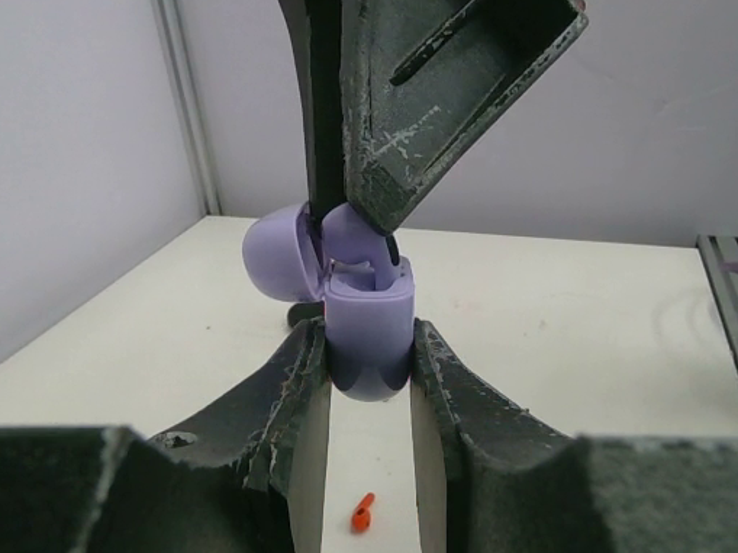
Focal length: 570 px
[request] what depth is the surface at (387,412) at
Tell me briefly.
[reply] The distance from the camera to the surface at (387,412) is 48.6 cm.
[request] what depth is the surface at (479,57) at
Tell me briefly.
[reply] The distance from the camera to the surface at (479,57) is 13.9 cm.
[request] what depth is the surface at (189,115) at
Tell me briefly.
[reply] The distance from the camera to the surface at (189,115) is 86.6 cm.
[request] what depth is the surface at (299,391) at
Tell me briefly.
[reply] The distance from the camera to the surface at (299,391) is 9.6 cm.
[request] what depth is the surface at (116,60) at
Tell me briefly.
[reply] The distance from the camera to the surface at (116,60) is 73.3 cm.
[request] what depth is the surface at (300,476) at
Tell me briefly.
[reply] The distance from the camera to the surface at (300,476) is 9.1 cm.
